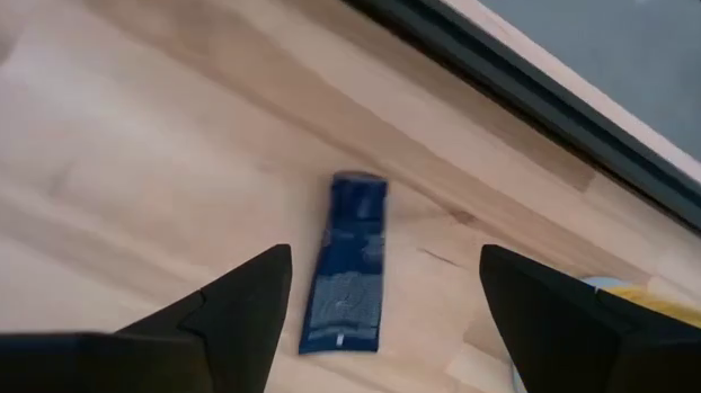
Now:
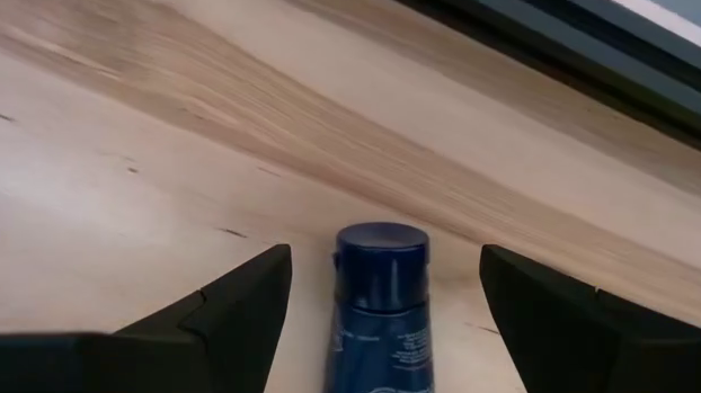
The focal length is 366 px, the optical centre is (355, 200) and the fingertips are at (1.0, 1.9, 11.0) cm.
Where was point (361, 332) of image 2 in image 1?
[343, 232]
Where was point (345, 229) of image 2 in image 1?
[336, 172]
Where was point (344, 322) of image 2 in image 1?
[333, 226]
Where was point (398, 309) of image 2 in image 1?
[367, 219]
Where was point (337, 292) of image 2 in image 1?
[330, 207]
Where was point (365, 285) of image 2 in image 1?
[349, 203]
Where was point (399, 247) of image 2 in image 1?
[370, 182]
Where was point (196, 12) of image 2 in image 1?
[255, 22]
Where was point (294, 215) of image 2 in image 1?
[306, 160]
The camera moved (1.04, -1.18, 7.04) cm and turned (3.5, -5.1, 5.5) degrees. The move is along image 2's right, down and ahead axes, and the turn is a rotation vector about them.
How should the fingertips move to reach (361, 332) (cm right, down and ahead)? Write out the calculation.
In image 1: (343, 232)
Lens distortion: small
Without the rotation = (343, 232) rotated by (-3.5, 5.1, -5.5) degrees = (380, 254)
Parallax in y = 254 - 332 = -78 px
Pixels from centre = 254 - 200 = 54 px
Depth = (focal length · move down - pixels from centre · move ahead) / parallax = (366 · (-1.18) - 54 · 7.04) / (-78) = (-431.88 - 380.16) / (-78) = -812.04 / (-78) = 10.4 cm
Right of the camera = (x - centre x) · depth / focal length = (361 - 355) · 10.4 / 366 = 0.2 cm
Down from the camera = (y - centre y) · depth / focal length = (332 - 200) · 10.4 / 366 = 3.8 cm
From the fingertips = (right, down, depth) - fingertips = (0.2, 3.8, 10.4) - (1.0, 1.9, 11.0) = (-0.8, 1.9, -0.6) cm
Would closing now pinch that exact spot? maybe
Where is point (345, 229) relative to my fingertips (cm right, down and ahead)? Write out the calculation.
In image 1: (336, 172)
Lens distortion: small
Without the rotation = (336, 172) rotated by (-3.5, 5.1, -5.5) degrees = (367, 195)
Parallax in y = 195 - 229 = -34 px
Pixels from centre = 195 - 200 = -5 px
Depth = (focal length · move down - pixels from centre · move ahead) / parallax = (366 · (-1.18) - (-5) · 7.04) / (-34) = (-431.88 - (-35.2)) / (-34) = -396.68 / (-34) = 11.7 cm
Right of the camera = (x - centre x) · depth / focal length = (345 - 355) · 11.7 / 366 = -0.3 cm
Down from the camera = (y - centre y) · depth / focal length = (229 - 200) · 11.7 / 366 = 0.9 cm
From the fingertips = (right, down, depth) - fingertips = (-0.3, 0.9, 11.7) - (1.0, 1.9, 11.0) = (-1.3, -1.0, 0.7) cm
Would closing now pinch that exact spot? maybe
